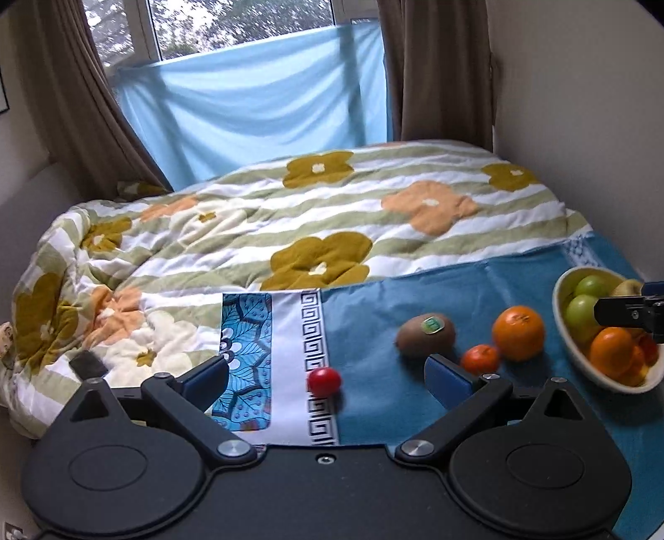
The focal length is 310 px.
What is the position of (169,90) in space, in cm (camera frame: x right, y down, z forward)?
(-79.3, -90.2, 119.9)

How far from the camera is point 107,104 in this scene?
105.2 centimetres

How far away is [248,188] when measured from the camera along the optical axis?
3.720ft

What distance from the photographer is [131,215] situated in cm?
106.0

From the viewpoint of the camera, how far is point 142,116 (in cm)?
123.7

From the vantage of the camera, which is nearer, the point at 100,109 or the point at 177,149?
the point at 100,109

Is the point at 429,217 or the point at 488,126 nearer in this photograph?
the point at 429,217

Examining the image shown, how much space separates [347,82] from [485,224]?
1042 mm

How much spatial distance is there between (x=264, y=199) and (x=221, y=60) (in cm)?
82.0

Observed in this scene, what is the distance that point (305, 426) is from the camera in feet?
0.898

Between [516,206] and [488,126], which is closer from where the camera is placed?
[516,206]

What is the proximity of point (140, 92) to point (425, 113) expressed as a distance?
1.426 metres

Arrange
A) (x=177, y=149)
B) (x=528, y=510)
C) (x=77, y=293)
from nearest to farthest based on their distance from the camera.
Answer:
(x=528, y=510), (x=77, y=293), (x=177, y=149)

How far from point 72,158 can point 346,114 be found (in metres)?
1.458

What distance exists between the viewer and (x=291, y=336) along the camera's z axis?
365 millimetres

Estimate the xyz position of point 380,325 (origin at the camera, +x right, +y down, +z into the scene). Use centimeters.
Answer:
(5.8, 6.5, 36.0)

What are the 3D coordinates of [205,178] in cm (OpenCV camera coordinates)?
(-67.0, -49.7, 152.5)

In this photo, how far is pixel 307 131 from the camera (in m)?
1.486

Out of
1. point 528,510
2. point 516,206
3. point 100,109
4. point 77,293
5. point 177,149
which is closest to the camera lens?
point 528,510

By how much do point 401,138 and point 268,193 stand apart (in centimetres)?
80.0

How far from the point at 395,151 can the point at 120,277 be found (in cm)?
111.5

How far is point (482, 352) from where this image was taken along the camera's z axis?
279 millimetres

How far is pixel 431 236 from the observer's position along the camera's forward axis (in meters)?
0.804
